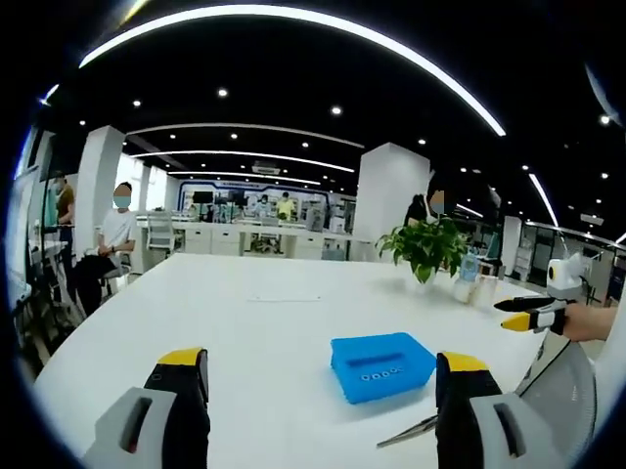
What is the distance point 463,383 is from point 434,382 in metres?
0.321

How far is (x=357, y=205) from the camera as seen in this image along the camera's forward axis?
385.8cm

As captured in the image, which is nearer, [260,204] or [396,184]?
[396,184]

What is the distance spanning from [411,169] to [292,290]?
3.239 meters

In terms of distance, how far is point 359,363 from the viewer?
13.52 inches

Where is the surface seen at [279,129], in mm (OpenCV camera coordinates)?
(-846, -2243, 3142)

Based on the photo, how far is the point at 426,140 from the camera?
9.043ft

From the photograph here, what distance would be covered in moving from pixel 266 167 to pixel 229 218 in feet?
5.606

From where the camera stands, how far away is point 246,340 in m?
0.375

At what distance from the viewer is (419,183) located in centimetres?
314.8

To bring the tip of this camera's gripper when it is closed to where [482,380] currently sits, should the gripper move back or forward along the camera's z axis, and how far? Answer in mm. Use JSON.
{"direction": "back", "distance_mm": 57}

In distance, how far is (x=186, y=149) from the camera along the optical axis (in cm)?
371.9

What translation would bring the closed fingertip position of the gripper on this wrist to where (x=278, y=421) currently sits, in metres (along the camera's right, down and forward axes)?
(-0.067, 0.161, 0.083)

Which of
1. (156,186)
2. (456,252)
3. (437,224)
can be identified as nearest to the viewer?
(456,252)

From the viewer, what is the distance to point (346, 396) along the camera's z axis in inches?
9.86

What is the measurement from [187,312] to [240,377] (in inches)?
10.46

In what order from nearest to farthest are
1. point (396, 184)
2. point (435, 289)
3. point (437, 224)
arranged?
point (437, 224), point (435, 289), point (396, 184)

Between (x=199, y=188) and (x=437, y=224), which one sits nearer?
(x=437, y=224)

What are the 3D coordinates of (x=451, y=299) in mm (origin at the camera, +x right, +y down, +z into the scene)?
(537, 194, 755)

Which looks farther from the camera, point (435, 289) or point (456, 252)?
point (435, 289)

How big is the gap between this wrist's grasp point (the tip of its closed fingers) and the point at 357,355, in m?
0.277

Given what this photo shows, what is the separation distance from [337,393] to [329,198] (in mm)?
5680

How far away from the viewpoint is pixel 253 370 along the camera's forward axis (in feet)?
0.959

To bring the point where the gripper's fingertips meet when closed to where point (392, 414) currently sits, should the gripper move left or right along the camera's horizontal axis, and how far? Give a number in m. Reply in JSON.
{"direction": "right", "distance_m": 0.094}

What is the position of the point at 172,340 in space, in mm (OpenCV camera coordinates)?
(-307, 172, 300)

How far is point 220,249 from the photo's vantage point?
2430 mm

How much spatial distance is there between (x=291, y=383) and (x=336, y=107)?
3100 mm
